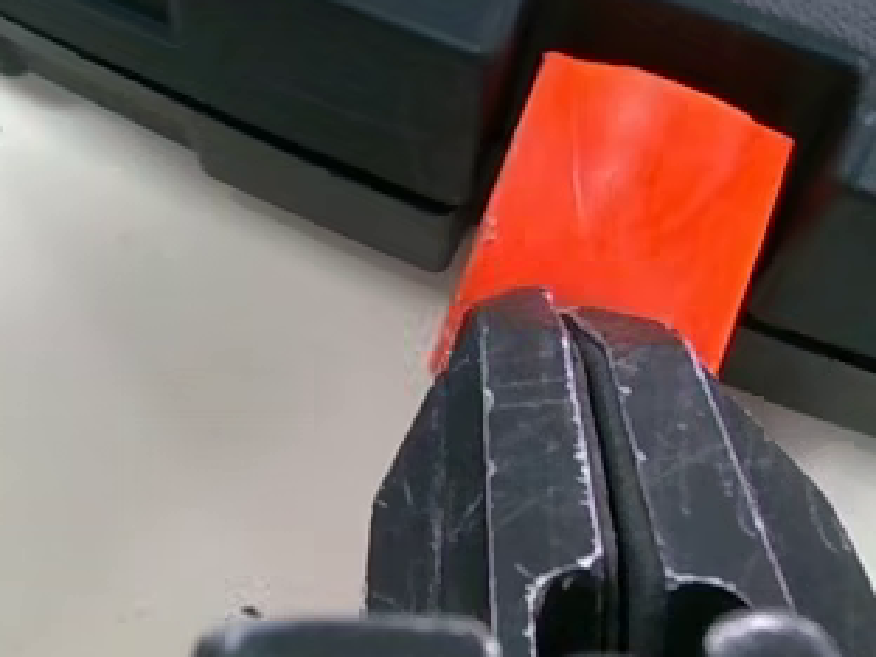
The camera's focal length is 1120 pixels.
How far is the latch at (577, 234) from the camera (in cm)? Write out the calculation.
Real span ≈ 2.6 cm
Endpoints: (488, 201), (743, 297)
Span in the image = sqrt((743 - 488)^2 + (297 - 201)^2) = 272 px
Distance from the camera = focal length * real span / span in the image = 1120 * 2.6 / 272 = 10.7 cm
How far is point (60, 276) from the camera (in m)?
0.151
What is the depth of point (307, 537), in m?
0.139
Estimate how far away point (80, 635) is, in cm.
13.1
